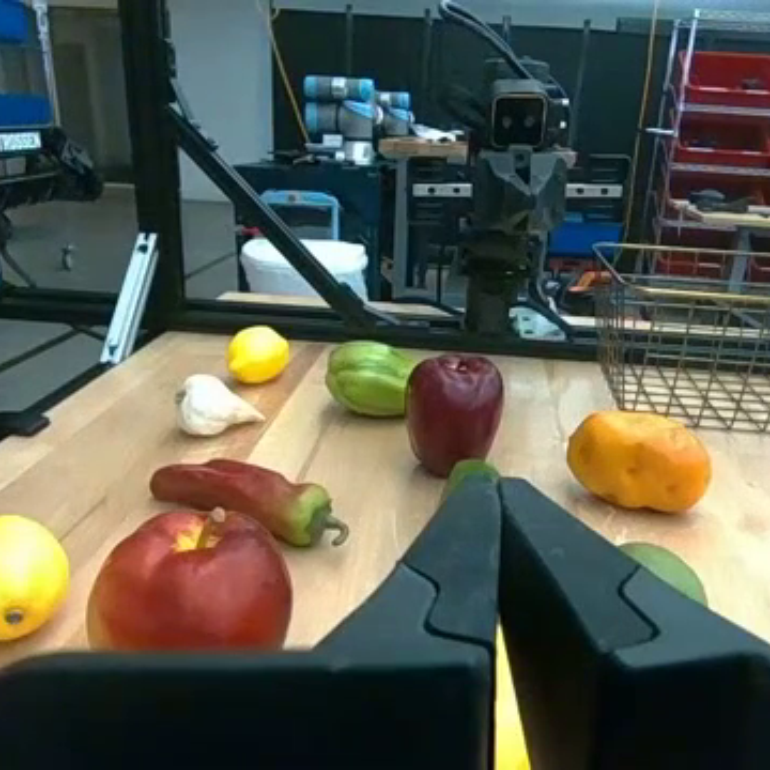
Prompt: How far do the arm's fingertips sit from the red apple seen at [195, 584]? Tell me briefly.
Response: My estimate: 17.9 cm.

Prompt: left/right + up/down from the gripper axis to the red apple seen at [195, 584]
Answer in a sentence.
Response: Move the gripper 9.8 cm to the left and 9.8 cm down.

